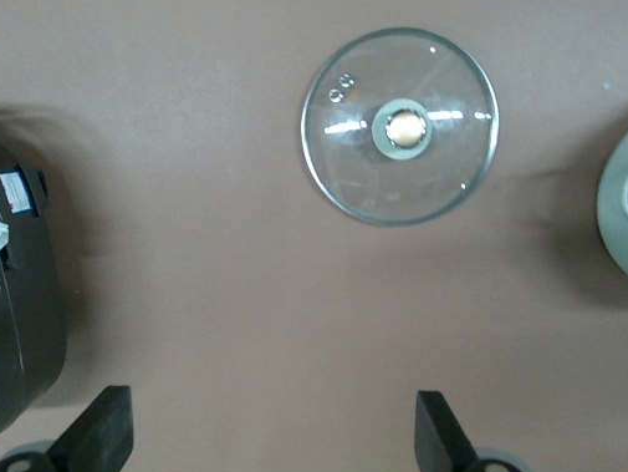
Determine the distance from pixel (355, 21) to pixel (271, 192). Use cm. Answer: Around 23 cm, point to point.
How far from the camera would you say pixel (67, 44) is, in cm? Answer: Looks like 58 cm.
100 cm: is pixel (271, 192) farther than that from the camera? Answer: no
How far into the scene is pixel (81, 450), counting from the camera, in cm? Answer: Depth: 12 cm.
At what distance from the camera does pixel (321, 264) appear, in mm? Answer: That's 626 mm.
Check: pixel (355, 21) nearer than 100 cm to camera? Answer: yes
